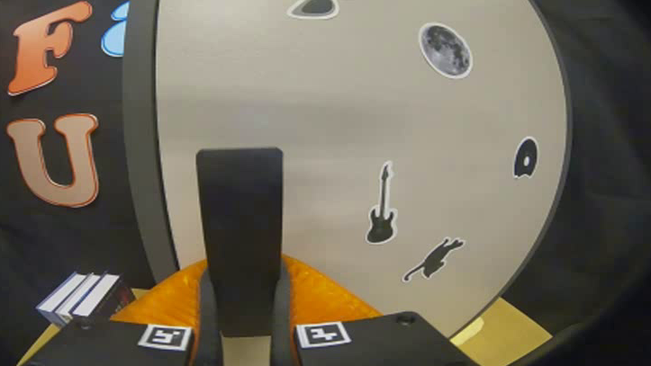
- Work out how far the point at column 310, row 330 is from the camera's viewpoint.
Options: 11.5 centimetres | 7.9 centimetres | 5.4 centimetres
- 7.9 centimetres
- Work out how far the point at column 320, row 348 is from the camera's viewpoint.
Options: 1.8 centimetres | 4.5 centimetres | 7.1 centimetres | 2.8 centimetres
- 7.1 centimetres
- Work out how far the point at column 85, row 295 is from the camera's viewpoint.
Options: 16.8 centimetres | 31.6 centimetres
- 31.6 centimetres
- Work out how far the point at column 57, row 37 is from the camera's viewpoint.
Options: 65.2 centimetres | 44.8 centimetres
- 44.8 centimetres
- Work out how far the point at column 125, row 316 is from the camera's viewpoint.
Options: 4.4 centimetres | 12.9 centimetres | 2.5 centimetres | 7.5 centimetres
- 7.5 centimetres
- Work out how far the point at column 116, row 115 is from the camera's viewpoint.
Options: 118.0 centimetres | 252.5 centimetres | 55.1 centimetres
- 55.1 centimetres
